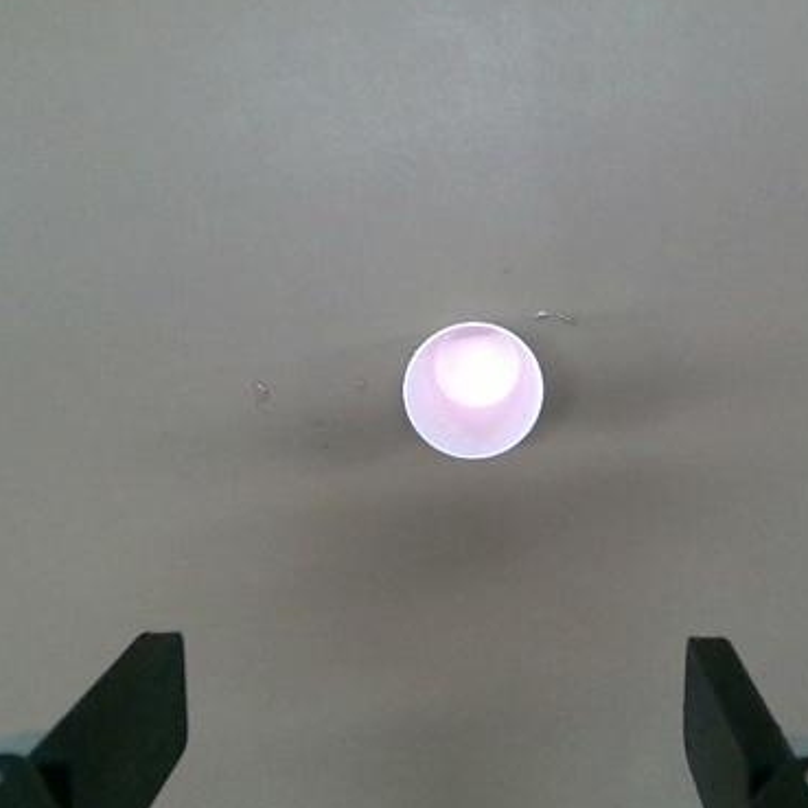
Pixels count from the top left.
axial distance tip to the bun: Not visible
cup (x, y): x=474, y=390
